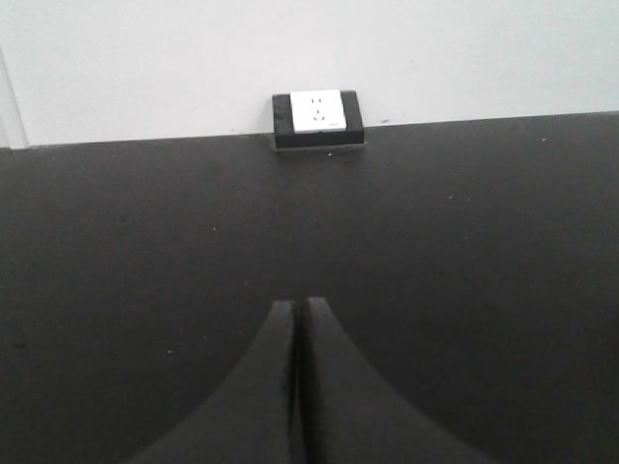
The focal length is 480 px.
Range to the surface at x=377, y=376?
Maybe 8.3 cm.

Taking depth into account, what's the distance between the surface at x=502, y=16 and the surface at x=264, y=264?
Roughly 61.9 cm in a straight line.

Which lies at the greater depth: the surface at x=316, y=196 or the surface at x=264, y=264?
The surface at x=316, y=196 is more distant.

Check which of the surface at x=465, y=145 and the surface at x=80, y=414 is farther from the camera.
My answer is the surface at x=465, y=145.

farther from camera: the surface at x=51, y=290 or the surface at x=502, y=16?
The surface at x=502, y=16 is more distant.

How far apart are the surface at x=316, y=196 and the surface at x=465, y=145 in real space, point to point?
It's about 29.2 cm.

